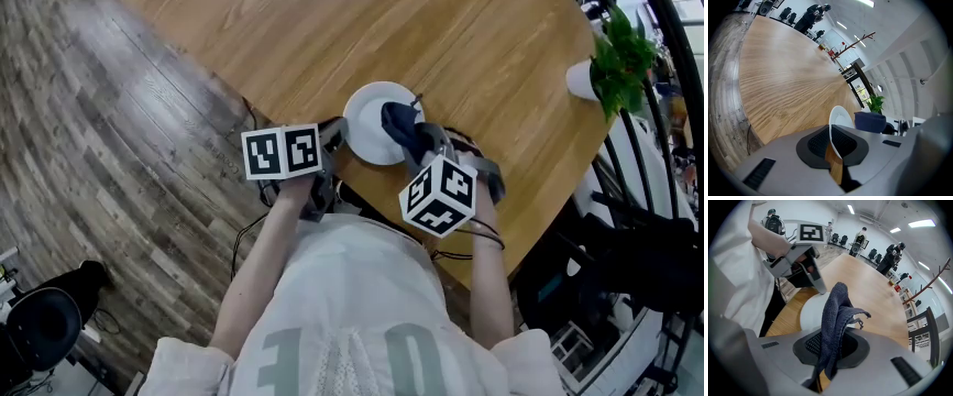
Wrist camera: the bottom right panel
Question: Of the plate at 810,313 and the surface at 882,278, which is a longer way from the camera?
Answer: The surface at 882,278 is further away.

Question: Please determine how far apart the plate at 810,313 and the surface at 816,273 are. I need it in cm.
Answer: It comes to 10.0 centimetres.

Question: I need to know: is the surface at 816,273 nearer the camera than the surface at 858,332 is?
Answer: No

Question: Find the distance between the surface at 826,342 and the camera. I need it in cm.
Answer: That's 6.9 centimetres.

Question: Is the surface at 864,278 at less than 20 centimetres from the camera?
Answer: No

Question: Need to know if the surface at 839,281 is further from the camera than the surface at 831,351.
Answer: Yes

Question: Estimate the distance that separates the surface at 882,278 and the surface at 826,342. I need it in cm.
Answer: Roughly 68.2 centimetres.

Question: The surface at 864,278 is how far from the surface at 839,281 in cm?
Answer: approx 20.1 centimetres

